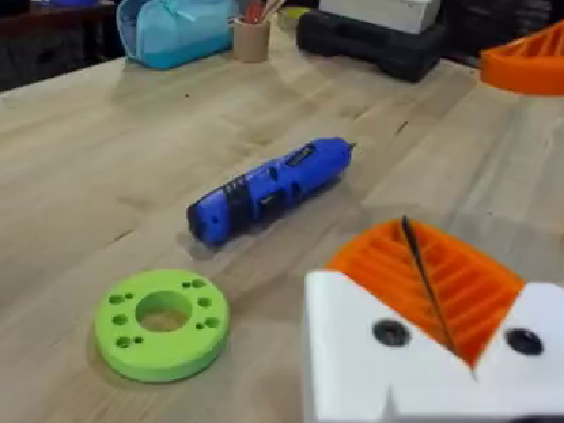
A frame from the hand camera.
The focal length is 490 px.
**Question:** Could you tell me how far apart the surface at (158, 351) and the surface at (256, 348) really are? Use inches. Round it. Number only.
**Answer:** 3

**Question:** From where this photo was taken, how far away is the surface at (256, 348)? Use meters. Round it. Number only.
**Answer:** 0.35

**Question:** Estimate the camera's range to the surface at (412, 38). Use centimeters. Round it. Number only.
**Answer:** 82

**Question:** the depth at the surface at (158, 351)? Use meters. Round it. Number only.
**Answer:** 0.32

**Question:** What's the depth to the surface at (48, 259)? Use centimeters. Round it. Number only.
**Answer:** 40

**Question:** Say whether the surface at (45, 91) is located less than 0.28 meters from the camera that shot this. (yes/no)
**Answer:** no

